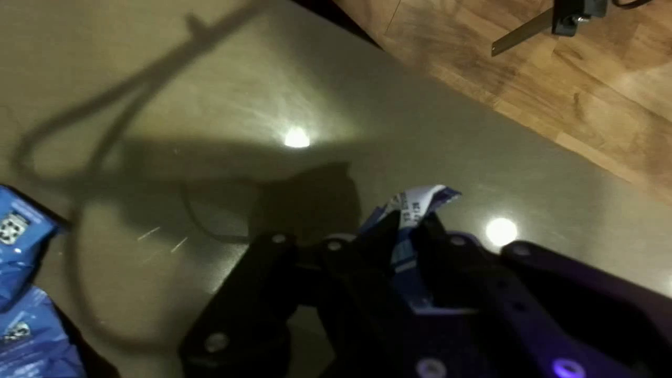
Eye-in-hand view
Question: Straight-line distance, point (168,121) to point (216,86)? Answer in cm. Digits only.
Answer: 2.8

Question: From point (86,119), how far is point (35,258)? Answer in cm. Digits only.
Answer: 6.8

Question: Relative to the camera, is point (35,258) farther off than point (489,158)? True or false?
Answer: False.

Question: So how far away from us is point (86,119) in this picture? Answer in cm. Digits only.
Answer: 17.4

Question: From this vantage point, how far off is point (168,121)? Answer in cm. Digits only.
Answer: 18.1

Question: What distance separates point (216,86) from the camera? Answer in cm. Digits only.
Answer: 18.3

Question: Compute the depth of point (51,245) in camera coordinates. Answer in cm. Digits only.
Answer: 17.7

